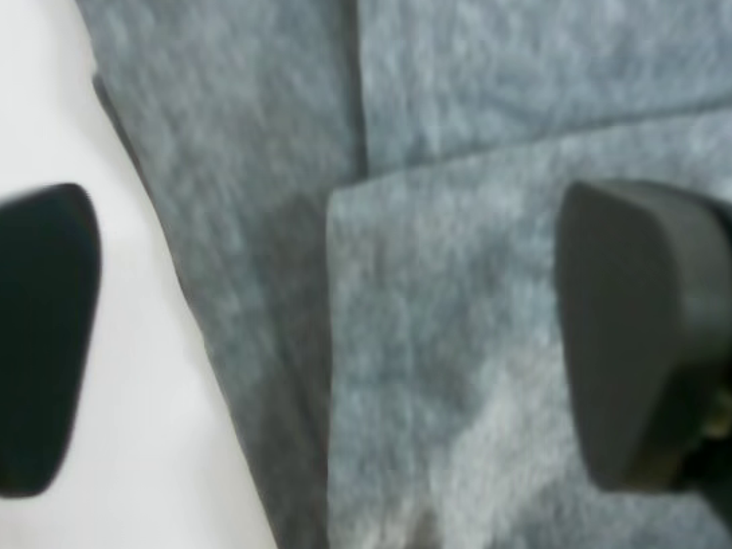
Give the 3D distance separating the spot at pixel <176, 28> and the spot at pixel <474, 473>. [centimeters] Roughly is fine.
16
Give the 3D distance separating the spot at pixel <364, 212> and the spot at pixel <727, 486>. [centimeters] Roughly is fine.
13
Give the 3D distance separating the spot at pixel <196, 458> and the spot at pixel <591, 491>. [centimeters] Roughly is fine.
12
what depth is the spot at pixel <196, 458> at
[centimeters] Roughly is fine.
22
